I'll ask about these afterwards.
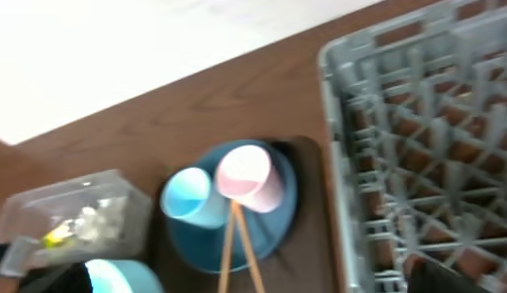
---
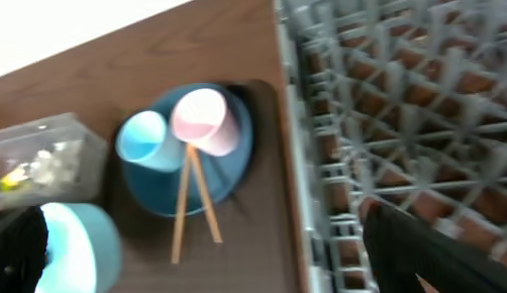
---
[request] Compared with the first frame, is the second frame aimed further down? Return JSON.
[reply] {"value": "yes"}
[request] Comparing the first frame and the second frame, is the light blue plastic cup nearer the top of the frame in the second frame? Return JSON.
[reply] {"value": "yes"}
